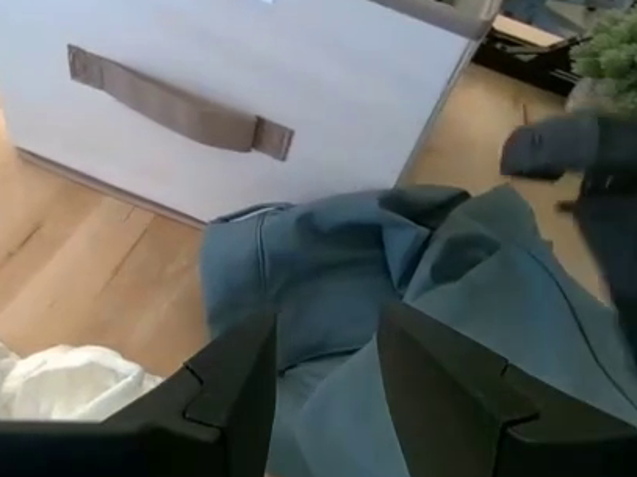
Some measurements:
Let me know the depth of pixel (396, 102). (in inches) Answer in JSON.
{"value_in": 10.3}
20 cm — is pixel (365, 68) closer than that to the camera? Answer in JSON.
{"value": false}
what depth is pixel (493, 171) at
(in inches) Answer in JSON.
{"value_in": 20.5}
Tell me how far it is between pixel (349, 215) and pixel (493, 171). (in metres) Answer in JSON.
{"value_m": 0.268}
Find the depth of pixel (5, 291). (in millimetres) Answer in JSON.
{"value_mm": 307}
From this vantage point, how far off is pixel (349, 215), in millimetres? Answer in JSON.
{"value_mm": 309}
